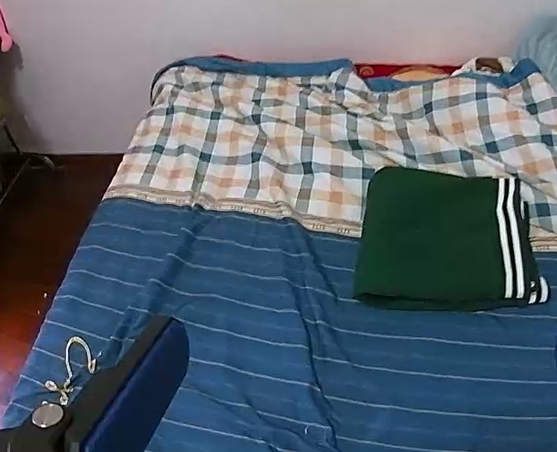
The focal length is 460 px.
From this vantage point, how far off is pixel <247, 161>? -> 97.6 centimetres
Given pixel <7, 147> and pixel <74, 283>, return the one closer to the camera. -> Pixel <74, 283>
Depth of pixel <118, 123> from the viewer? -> 154.8 centimetres
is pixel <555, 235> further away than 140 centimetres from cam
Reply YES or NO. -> NO
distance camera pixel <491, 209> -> 70.0 centimetres
